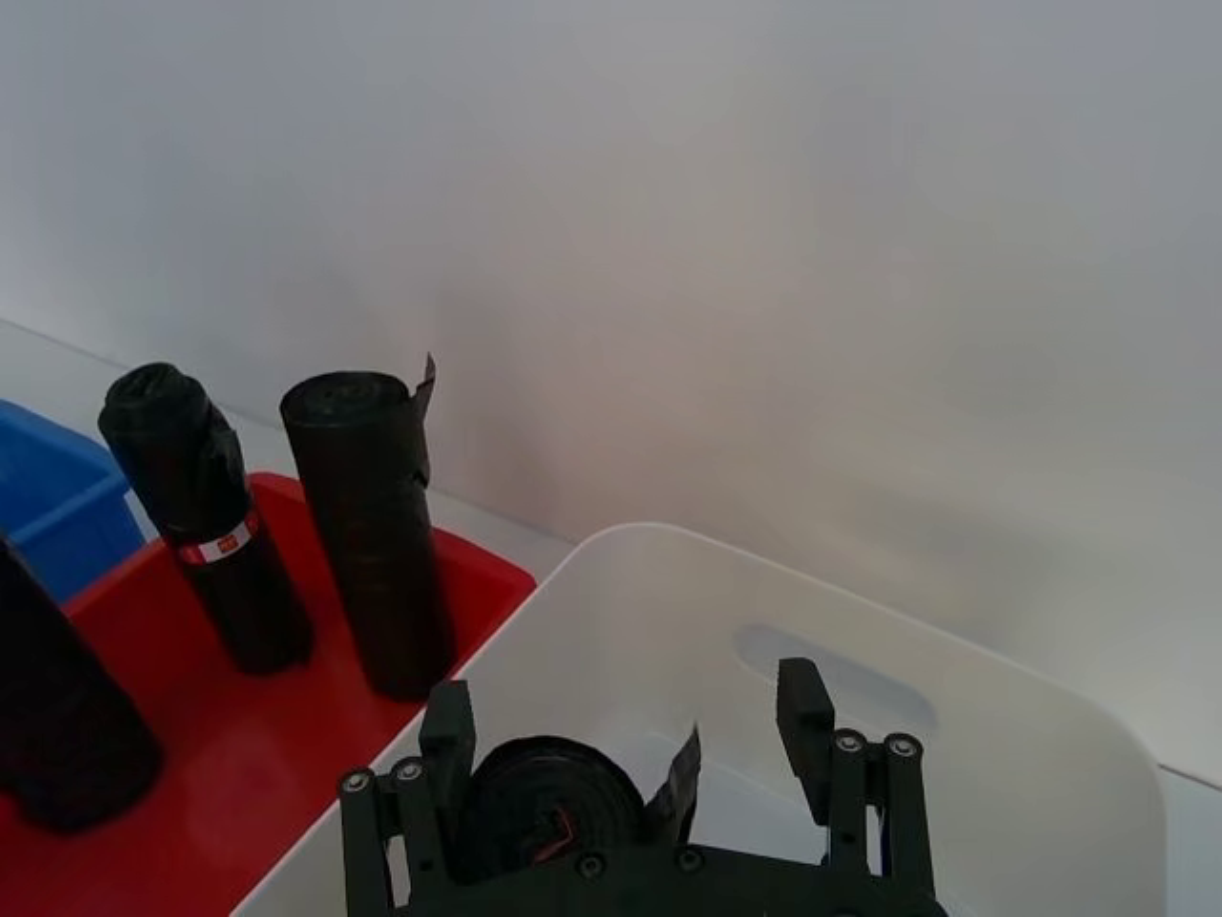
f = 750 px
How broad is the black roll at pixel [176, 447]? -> 1.5 inches.
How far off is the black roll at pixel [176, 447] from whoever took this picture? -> 11.2 inches.
